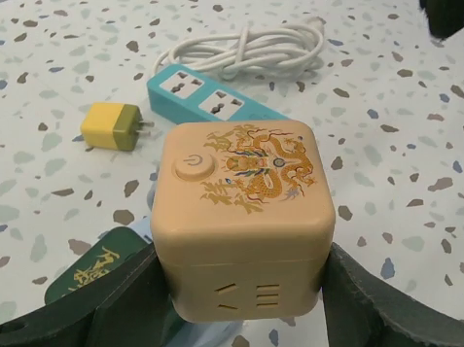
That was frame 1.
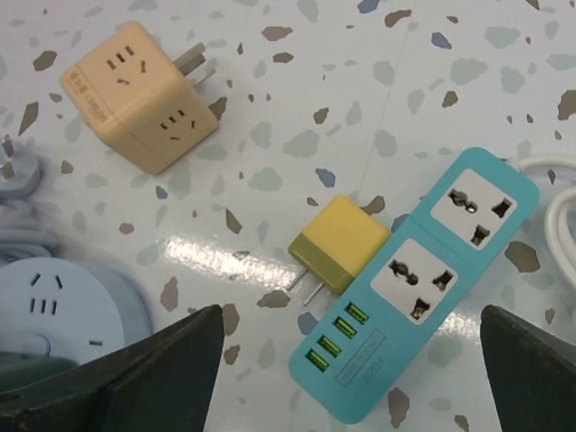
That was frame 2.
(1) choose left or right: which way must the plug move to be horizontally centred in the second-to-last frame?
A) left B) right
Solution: B
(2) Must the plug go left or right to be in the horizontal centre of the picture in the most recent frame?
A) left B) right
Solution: B
